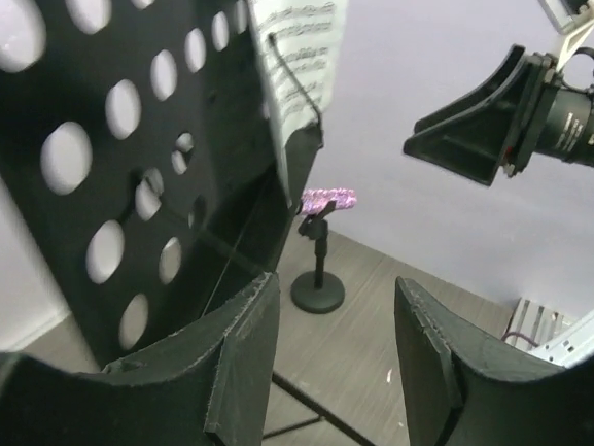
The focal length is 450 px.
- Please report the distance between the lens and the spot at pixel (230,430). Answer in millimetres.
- 84 millimetres
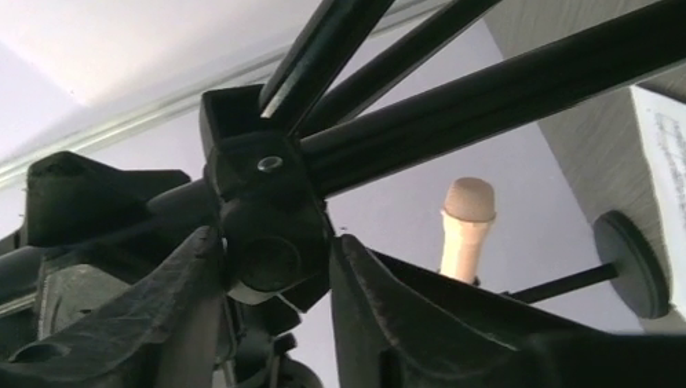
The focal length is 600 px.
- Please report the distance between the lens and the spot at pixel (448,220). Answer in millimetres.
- 564 millimetres
